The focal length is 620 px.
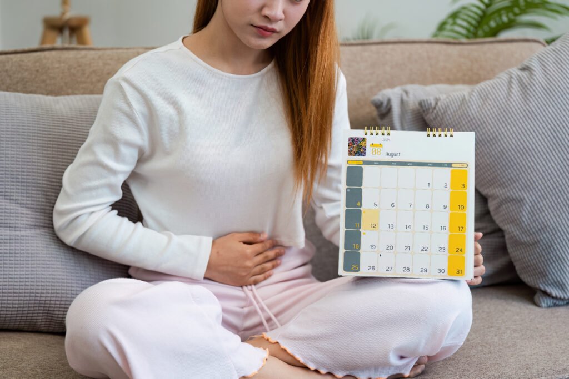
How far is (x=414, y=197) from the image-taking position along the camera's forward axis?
3.18 feet

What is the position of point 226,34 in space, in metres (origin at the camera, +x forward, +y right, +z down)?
(1.12, -0.10, -0.28)

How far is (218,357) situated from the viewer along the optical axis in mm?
887

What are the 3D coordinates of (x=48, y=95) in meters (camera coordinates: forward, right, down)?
(1.35, -0.51, -0.20)

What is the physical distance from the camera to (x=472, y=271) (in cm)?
96

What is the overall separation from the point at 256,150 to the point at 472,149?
373 millimetres

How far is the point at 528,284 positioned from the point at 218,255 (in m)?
0.65

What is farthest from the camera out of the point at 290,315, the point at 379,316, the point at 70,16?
the point at 70,16

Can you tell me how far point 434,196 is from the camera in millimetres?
969

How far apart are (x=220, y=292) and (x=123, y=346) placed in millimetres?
284

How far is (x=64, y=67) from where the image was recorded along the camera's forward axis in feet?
4.51

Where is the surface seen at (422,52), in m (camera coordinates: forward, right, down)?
(1.54, 0.34, -0.34)

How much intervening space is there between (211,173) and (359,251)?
299 millimetres

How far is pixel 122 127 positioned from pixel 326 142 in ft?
1.20

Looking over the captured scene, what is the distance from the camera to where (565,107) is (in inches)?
49.1

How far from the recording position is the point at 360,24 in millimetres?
2768

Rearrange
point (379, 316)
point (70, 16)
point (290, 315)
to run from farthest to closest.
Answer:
1. point (70, 16)
2. point (290, 315)
3. point (379, 316)

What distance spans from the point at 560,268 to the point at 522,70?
0.43 metres

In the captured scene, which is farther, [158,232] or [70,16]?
[70,16]

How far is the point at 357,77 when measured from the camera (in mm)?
1483

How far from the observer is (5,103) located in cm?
114

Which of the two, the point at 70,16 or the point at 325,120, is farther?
the point at 70,16
